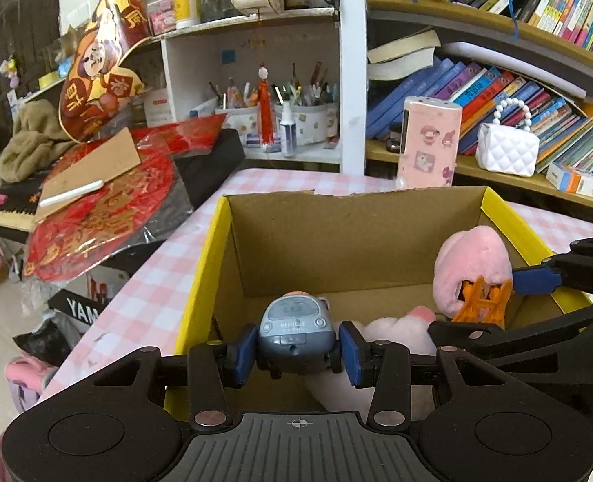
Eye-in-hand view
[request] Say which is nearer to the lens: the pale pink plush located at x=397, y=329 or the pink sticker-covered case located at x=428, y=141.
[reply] The pale pink plush.
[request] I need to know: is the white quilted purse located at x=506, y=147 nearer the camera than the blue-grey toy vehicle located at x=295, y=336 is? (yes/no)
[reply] no
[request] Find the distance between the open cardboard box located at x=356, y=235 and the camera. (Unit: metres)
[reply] Roughly 0.256m from the viewpoint.
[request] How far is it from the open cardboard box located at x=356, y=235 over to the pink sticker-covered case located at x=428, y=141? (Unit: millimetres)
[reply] They're about 196mm apart.
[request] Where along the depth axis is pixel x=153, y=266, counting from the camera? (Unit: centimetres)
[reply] Somewhere near 34.8cm.
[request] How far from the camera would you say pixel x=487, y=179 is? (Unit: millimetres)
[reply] Pixel x=487, y=179 sits about 488mm away.
